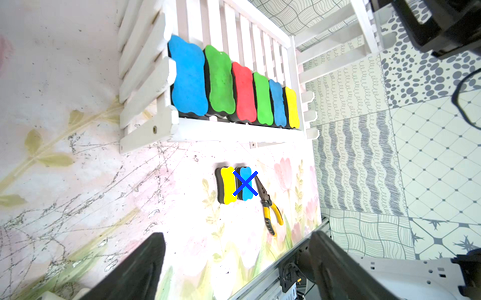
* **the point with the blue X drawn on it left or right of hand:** Right
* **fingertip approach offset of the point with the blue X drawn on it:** 24.7 centimeters
